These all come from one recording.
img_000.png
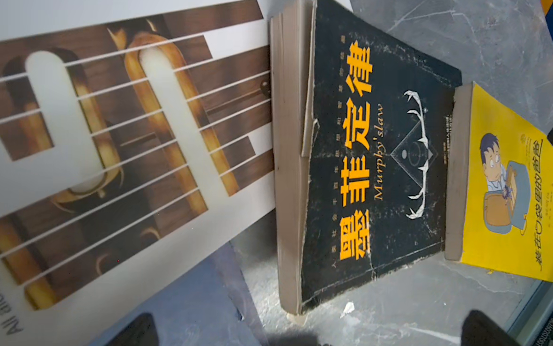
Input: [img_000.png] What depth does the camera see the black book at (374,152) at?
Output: 194 mm
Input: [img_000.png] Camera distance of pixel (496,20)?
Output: 345 mm
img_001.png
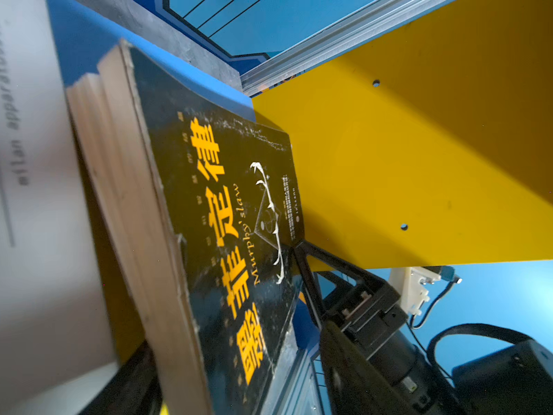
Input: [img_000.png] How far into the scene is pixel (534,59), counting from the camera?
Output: 376 mm
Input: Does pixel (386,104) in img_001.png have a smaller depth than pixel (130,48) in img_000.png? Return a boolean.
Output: false
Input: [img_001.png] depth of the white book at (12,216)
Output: 54 mm
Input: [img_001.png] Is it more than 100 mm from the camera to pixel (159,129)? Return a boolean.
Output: false
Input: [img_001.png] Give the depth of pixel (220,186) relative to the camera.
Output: 101 mm
